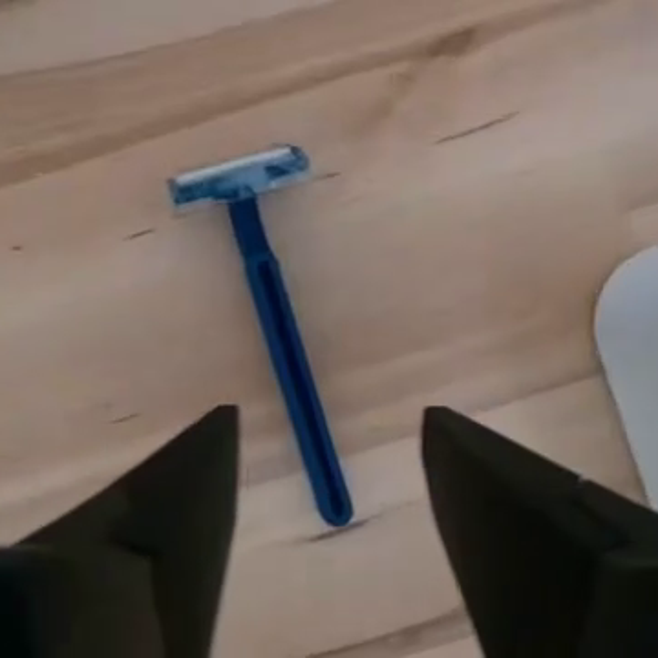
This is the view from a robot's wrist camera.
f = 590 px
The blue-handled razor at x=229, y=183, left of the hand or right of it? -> left
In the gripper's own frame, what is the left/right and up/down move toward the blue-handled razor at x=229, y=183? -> left by 0.026 m, up by 0.038 m
